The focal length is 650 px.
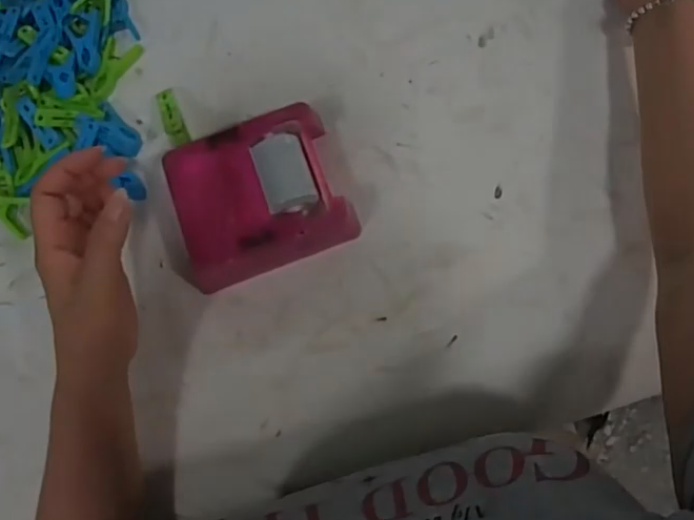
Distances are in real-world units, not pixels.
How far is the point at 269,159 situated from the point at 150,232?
106 mm

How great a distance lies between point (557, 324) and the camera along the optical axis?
0.430m

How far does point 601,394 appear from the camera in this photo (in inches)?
16.49

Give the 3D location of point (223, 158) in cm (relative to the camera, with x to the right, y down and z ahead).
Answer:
(-8.2, -6.8, 42.2)

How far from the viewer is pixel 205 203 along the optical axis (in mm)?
415

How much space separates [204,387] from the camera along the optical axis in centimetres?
43.0

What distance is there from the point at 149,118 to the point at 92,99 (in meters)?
0.051

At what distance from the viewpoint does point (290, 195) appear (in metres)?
0.416

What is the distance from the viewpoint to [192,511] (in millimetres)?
413

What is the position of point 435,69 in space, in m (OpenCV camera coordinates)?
(0.064, -0.143, 0.468)

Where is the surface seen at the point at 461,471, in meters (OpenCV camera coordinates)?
(0.056, 0.106, 0.308)

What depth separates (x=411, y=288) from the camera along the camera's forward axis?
1.432 feet

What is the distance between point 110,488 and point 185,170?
0.211 m

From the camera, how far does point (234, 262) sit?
16.34 inches

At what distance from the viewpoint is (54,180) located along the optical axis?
34.8 cm
